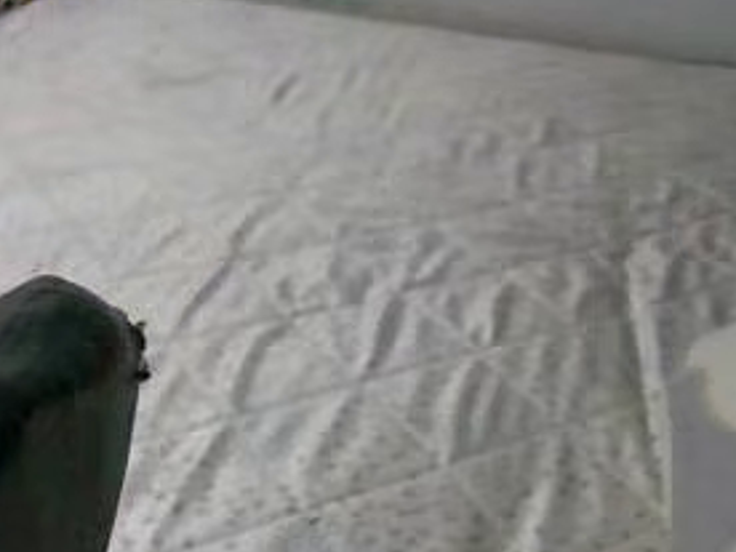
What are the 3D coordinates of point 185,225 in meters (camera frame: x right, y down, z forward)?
(-0.147, -0.040, 0.891)

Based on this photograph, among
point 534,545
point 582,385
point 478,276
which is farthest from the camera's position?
point 478,276

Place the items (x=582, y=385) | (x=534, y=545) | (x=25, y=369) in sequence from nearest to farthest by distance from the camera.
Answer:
(x=25, y=369), (x=534, y=545), (x=582, y=385)

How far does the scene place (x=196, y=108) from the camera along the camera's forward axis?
110.2 centimetres

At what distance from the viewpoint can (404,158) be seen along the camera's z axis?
1031mm

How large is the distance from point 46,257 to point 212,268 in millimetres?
125

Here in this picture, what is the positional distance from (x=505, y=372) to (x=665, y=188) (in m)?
0.353

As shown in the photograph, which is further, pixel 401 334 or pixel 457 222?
pixel 457 222

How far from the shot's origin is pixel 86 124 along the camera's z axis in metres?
1.052

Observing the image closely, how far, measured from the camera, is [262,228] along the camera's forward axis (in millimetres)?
895

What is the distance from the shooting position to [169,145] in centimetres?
102.2

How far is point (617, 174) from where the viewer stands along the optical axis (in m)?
1.023

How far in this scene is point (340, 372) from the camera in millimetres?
729

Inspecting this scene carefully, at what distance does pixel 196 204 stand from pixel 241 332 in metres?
0.198

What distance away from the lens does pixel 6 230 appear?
0.866m

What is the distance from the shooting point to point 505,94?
1.182 m

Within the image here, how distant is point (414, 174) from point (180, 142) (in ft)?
0.730

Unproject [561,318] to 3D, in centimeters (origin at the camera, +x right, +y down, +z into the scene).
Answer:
(14.5, 3.3, 80.7)

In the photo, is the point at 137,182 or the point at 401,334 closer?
the point at 401,334

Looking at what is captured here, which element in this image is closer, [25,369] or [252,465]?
[25,369]

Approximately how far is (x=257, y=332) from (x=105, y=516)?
67.2 centimetres

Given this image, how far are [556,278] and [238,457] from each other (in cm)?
32.4

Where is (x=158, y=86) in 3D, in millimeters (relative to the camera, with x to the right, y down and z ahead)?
(-216, -195, 1145)
